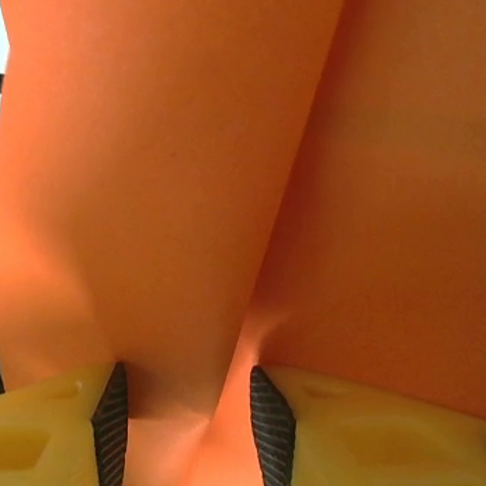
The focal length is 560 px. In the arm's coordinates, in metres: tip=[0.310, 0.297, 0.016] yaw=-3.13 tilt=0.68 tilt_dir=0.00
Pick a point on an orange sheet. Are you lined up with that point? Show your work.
Orange sheet: pixel (447, 261)
Spot straight below the gripper: (195, 387)
Gap right in the picture ≈ 0.033 m
Gap up in the picture ≈ 0.036 m
Picture right, in the arm's axes = (cos(yaw), sin(yaw)) = (cos(-3.13), sin(-3.13)) = (-1.000, -0.012)
Picture up, in the arm's axes = (-sin(yaw), cos(yaw)) = (0.012, -1.000)
Move = gap right × picture right + gap up × picture up = 0.033 × (-1.000, -0.012) + 0.036 × (0.012, -1.000) = (-0.033, -0.036) m
Goal = tip + move = (0.310, 0.297) + (-0.033, -0.036) = (0.277, 0.261) m
Length of the move = √((-0.033)² + (-0.036)²) = 0.049 m
Lined up (within 0.02 m)? 0.049 ≥ 0.02, so no
